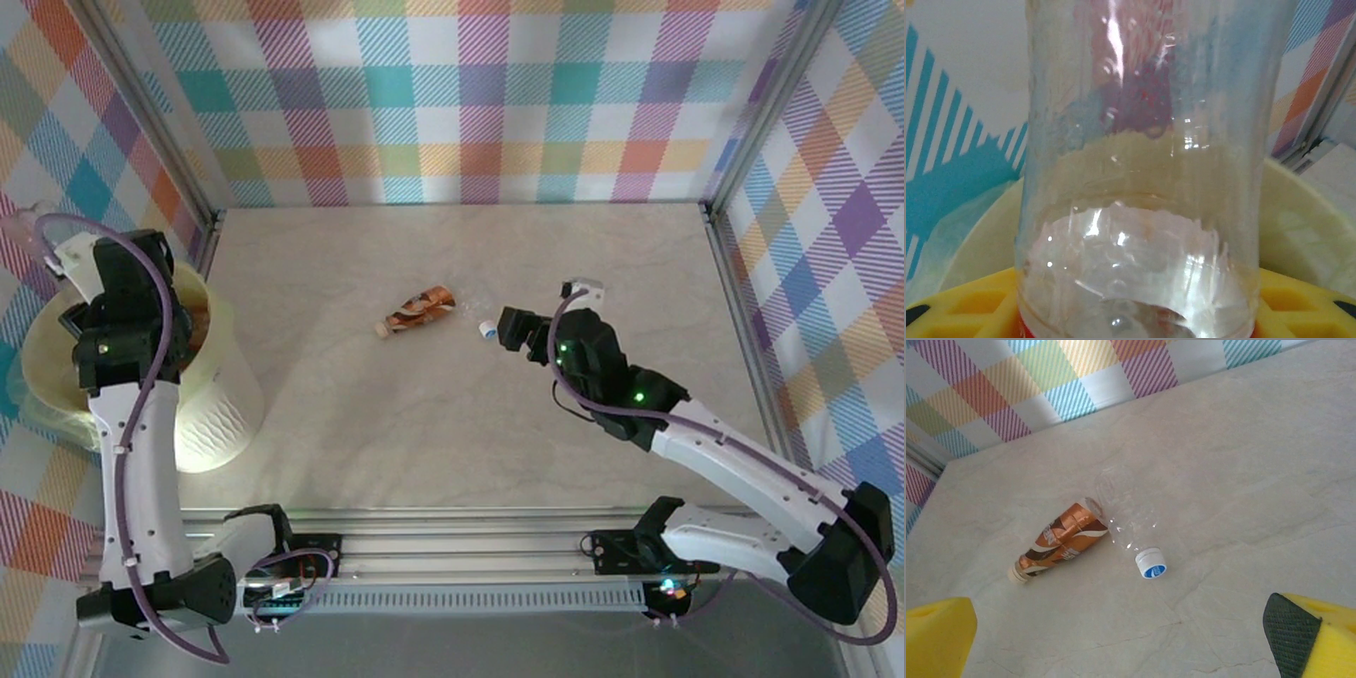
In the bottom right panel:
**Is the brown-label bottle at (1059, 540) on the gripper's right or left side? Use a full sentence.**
Aligning the TCP with the brown-label bottle at (1059, 540) requires a shift to the left.

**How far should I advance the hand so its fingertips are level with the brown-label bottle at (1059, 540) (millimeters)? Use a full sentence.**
In the gripper's forward direction, the gap from the tips to the brown-label bottle at (1059, 540) measures 253 mm.

